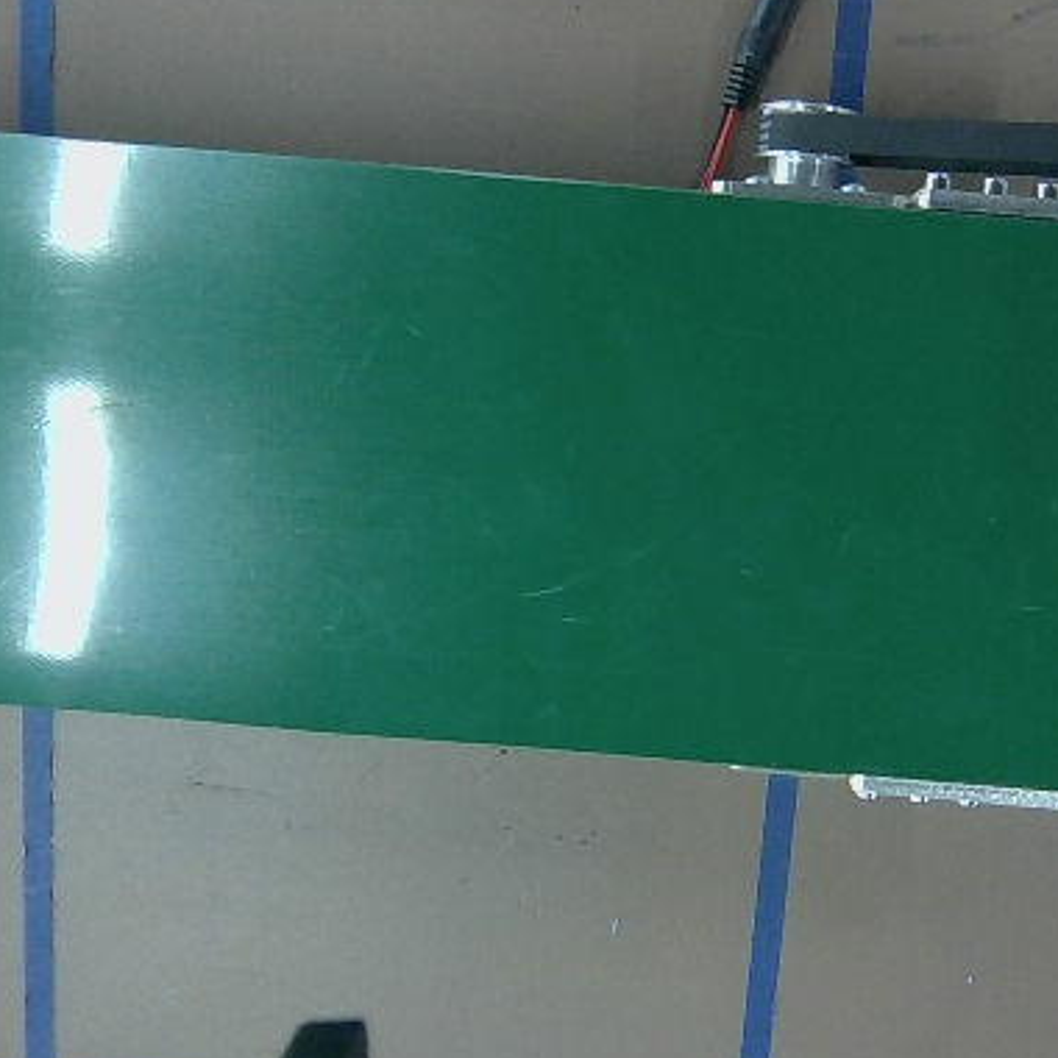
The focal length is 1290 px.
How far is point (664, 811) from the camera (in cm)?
42.7
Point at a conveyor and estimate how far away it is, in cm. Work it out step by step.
Position in the image: (455, 483)
Opposite edges: (471, 742), (498, 177)
Apparent span = √((498 − 471)² + (742 − 177)²) = 566 px
Actual span ≈ 15.0 cm
Distance from the camera = focal length × actual span ÷ apparent span = 1290 × 15.0 ÷ 566 = 34.2 cm
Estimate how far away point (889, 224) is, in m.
0.33
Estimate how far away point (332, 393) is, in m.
0.34
